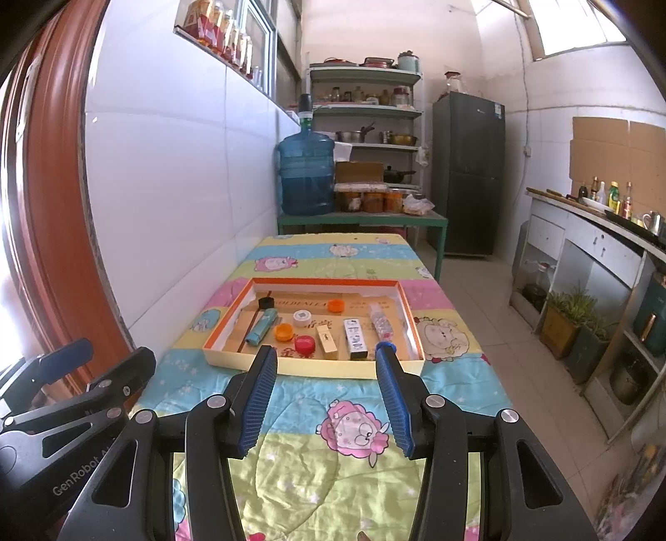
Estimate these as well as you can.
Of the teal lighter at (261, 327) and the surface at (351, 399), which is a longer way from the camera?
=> It's the teal lighter at (261, 327).
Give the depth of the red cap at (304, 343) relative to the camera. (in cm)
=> I'd estimate 36.5 centimeters.
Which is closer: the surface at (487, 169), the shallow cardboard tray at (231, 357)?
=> Should be the shallow cardboard tray at (231, 357).
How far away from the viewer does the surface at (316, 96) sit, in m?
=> Roughly 1.969 meters from the viewpoint.
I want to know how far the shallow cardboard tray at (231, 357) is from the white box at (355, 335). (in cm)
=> ~18.0 centimeters
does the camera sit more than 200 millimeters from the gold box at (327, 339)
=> Yep.
